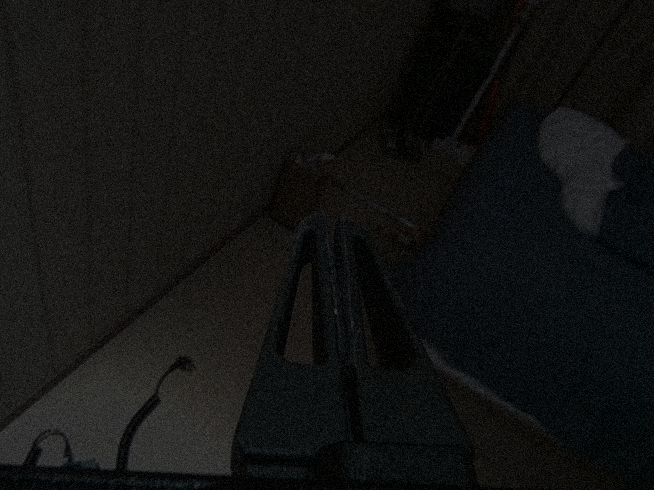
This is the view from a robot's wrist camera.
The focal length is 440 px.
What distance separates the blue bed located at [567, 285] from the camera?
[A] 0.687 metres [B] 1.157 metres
B
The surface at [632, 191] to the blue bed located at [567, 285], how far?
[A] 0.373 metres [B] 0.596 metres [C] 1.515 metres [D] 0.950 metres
B
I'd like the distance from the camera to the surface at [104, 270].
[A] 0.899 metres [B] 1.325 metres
A
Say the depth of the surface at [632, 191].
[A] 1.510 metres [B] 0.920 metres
A
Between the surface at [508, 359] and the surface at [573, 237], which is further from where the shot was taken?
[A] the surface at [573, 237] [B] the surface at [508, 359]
A
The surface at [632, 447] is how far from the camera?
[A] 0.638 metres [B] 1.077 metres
B
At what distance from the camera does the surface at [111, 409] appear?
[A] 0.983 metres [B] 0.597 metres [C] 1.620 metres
A
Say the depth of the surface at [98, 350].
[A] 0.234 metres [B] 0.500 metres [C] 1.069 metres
C
